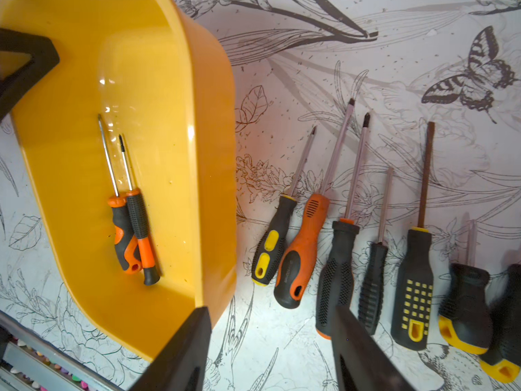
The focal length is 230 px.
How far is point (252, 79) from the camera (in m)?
0.261
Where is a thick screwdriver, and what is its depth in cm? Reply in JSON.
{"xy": [269, 251], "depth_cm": 21.6}
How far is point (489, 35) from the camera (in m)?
0.222
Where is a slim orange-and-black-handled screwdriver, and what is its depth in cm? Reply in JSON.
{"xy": [126, 247], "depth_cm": 23.1}
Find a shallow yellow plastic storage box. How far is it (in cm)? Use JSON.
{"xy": [142, 64], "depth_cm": 18.3}
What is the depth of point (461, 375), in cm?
20.2
